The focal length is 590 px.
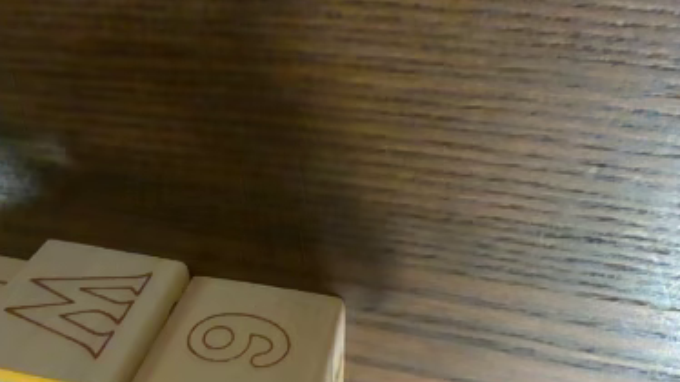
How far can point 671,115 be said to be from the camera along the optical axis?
78mm

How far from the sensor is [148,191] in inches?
4.12

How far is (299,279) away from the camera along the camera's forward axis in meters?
0.109

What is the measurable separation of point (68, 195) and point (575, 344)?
0.316 feet

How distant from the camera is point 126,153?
0.101 meters

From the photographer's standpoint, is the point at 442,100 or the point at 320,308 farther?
the point at 320,308

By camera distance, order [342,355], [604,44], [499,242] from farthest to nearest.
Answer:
[342,355] → [499,242] → [604,44]

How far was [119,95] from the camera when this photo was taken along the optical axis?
0.094m

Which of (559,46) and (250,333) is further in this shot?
(250,333)

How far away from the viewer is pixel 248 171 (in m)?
0.097

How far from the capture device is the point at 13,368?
9.0cm

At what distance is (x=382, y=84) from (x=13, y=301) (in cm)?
7.3

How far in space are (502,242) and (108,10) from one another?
69 millimetres

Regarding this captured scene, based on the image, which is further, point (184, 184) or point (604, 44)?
point (184, 184)

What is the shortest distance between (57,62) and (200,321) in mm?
47

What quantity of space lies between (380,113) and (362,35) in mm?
12

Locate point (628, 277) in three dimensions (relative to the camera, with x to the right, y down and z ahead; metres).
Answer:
(0.047, 0.014, 0.093)

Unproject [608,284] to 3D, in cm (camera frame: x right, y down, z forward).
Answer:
(4.4, 1.5, 9.5)

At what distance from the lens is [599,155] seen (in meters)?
0.083

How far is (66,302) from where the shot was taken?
0.102 m

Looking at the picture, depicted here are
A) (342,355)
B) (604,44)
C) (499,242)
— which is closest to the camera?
(604,44)

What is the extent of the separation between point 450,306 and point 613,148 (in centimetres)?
4.0

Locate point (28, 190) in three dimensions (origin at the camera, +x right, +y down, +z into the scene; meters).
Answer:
(-0.058, 0.000, 0.111)
